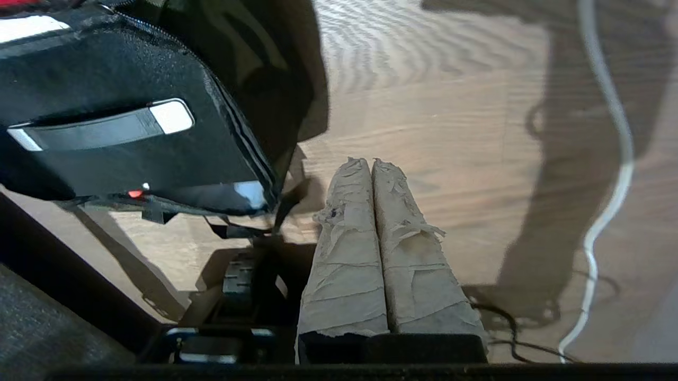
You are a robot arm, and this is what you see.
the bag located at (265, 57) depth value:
28 centimetres
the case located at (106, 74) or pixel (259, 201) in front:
the case located at (106, 74)
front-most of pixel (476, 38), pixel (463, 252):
pixel (476, 38)
